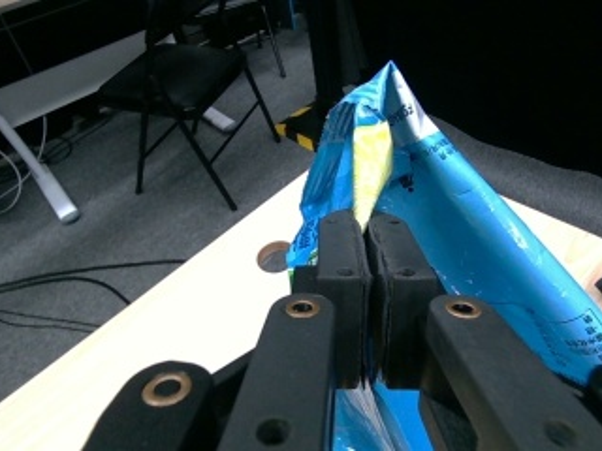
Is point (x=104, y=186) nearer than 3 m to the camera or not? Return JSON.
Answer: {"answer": true}
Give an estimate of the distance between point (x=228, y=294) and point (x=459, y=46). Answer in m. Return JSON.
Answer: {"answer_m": 1.18}
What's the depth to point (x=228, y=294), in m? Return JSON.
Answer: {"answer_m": 0.47}
